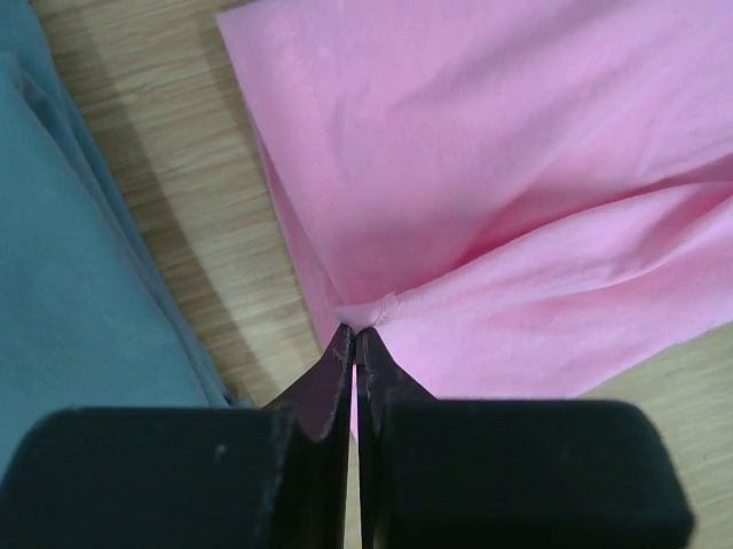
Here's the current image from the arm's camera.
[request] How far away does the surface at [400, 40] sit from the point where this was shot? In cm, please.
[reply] 16.8 cm
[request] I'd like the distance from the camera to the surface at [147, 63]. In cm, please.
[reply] 16.1 cm
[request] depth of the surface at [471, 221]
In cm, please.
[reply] 19.9 cm
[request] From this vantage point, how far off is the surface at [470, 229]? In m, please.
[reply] 0.201 m
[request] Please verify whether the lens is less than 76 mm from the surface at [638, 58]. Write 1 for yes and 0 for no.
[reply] 0
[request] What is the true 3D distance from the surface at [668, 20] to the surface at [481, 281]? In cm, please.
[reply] 13.1 cm
